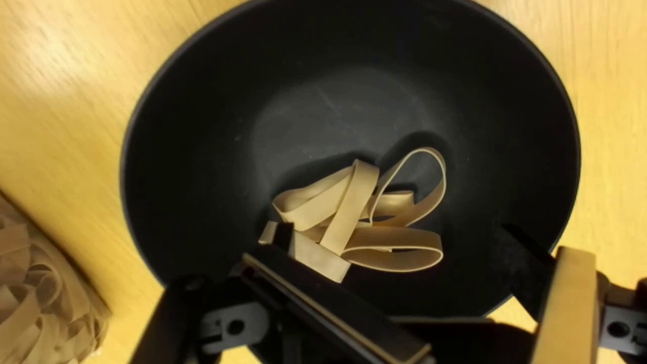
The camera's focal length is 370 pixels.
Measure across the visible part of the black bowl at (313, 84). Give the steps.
True size ≈ 17.0 cm
Edges: (122, 158), (579, 158)
Size in pixels = 579 - 122 = 457 px
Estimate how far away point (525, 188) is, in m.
0.167
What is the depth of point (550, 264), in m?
0.124
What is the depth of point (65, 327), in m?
0.215
